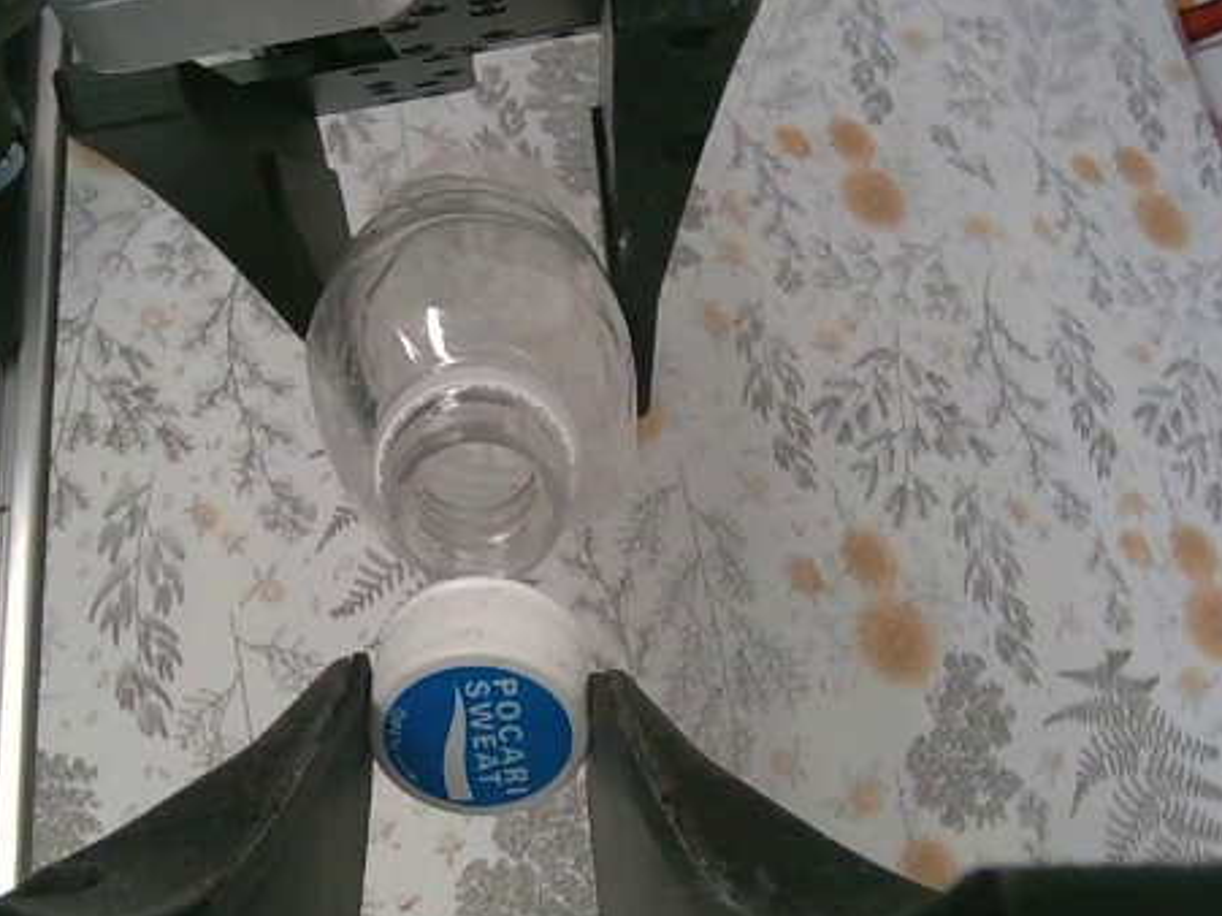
1. Which item needs only a narrow doorway for the arm to carry it through, the cap at 478,665 or the bottle at 467,340?
the cap
2. Using the usual image convention with the origin at the top-left corner, which has a smaller row index: the cap at 478,665 or the bottle at 467,340?
the bottle
3. Is the bottle at 467,340 more likely than the cap at 478,665 to fit entirely within the robot hand?
no
